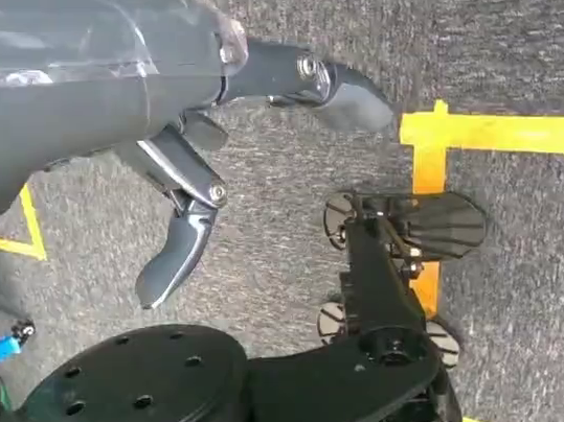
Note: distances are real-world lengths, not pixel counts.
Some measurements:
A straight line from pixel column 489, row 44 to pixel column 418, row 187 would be 16.7 cm long.
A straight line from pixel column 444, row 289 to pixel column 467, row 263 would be 4.5 cm long.
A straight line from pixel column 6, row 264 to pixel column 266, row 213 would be 70.6 cm long.
